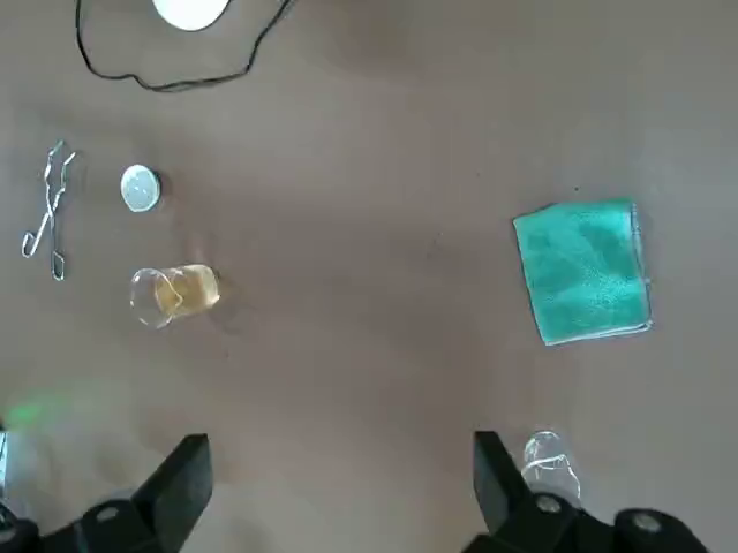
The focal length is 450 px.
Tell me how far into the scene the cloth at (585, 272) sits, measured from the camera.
18.3 inches.

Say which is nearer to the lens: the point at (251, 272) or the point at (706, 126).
The point at (706, 126).

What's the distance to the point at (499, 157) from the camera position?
19.5 inches.

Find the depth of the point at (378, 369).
23.0 inches.

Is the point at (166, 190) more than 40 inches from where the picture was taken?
Nope.

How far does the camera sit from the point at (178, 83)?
25.0 inches.

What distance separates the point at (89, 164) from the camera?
28.2 inches.

